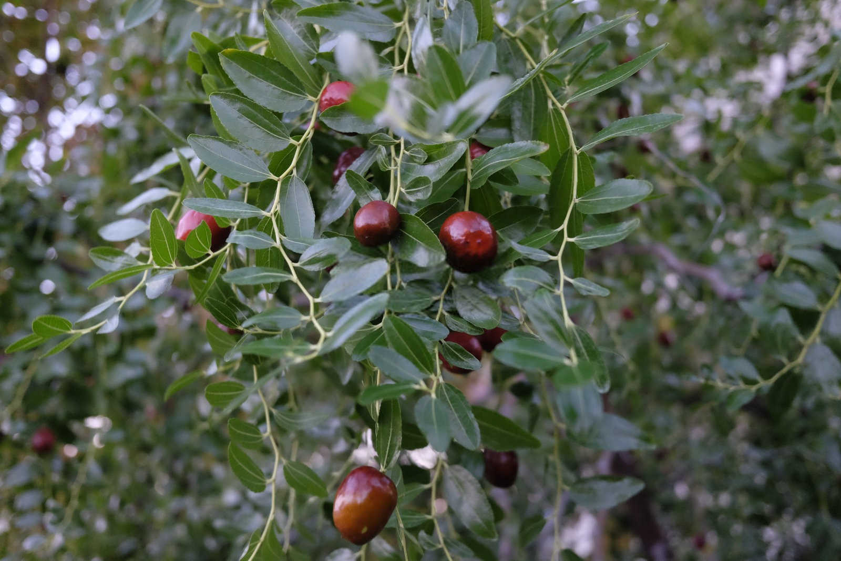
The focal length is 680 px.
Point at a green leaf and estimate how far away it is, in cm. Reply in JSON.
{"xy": [633, 127], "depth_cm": 23.4}
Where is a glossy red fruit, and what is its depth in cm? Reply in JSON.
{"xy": [363, 505], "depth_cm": 24.1}
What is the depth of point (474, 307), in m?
0.235
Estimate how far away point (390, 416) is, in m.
0.239
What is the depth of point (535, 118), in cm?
27.4
